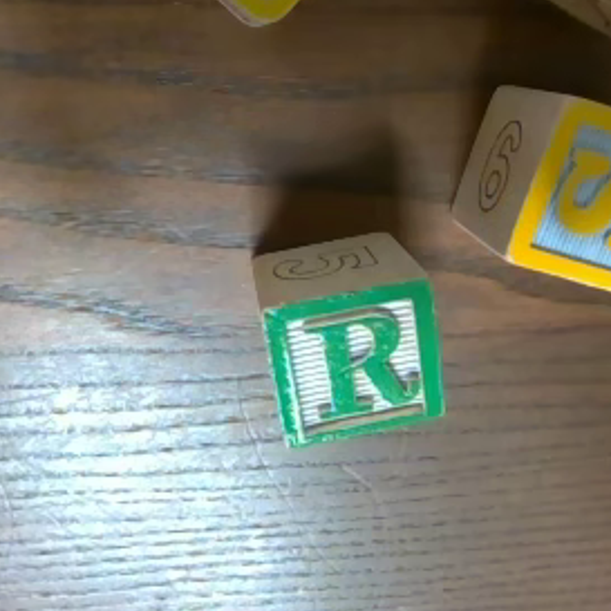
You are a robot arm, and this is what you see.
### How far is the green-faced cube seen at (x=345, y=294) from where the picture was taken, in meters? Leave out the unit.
0.124

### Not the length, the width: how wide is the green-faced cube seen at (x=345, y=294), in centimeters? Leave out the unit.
3.0

